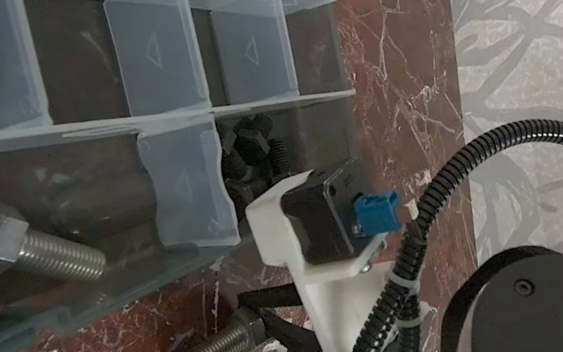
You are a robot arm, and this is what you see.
**Question:** The surface at x=438, y=42 and the surface at x=315, y=23: which is further from the camera?
**Answer:** Checking the surface at x=438, y=42 against the surface at x=315, y=23, the farther from the camera turns out to be the surface at x=438, y=42.

**Question:** 2.9 inches: is the surface at x=388, y=204 farther than that from the camera? Answer yes or no.
**Answer:** Yes.

**Question:** depth of the surface at x=170, y=28
[inches]
**Answer:** The surface at x=170, y=28 has a depth from the camera of 9.4 inches.

**Question:** What's the 3D distance the surface at x=315, y=23 to the surface at x=438, y=42 in inches?
**Answer:** Taking depth into account, the surface at x=315, y=23 and the surface at x=438, y=42 are 15.4 inches apart.

**Question:** Is the surface at x=366, y=318 nearer to the camera than the surface at x=215, y=310, or the other way round?
**Answer:** In the depth comparison of the surface at x=215, y=310 and the surface at x=366, y=318, the closer one is the surface at x=366, y=318.

**Question:** Camera-to-surface at x=20, y=285 range in inches?
**Answer:** Along the camera's viewing axis, the surface at x=20, y=285 is 8.8 inches out.

